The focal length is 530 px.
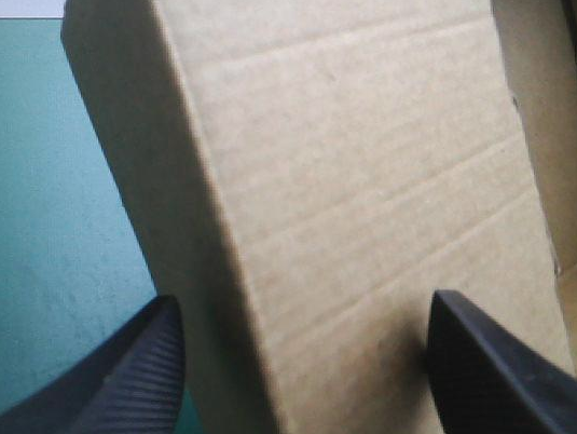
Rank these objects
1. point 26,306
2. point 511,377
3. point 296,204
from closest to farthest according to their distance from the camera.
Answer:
point 511,377
point 296,204
point 26,306

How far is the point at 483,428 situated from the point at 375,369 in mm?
32

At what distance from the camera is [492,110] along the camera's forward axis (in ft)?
0.50

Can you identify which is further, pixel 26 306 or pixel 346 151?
pixel 26 306

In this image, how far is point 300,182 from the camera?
11.0 centimetres

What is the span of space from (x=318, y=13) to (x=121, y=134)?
0.06 meters

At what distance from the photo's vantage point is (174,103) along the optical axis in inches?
3.89

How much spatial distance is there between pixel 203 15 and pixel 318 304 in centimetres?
6.1

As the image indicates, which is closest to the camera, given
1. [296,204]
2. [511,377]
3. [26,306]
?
[511,377]

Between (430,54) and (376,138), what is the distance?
1.27 inches

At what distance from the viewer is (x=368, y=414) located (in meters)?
0.12

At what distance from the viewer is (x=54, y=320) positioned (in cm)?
39.1

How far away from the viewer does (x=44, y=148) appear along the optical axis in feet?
1.49

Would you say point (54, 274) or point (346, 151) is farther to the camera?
point (54, 274)

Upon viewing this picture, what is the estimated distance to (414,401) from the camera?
0.13 meters

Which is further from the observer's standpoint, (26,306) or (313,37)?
(26,306)

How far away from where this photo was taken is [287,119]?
0.355ft

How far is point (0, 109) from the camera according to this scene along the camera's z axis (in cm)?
45.8

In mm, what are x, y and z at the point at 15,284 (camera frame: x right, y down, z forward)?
(-196, 48, 395)

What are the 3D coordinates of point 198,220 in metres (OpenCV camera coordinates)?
(-0.018, 0.001, 0.109)

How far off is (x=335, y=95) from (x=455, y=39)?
0.162ft

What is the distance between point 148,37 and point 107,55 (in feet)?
0.11

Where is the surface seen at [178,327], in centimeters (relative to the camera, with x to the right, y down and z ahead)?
(-2.3, 2.3, 11.5)
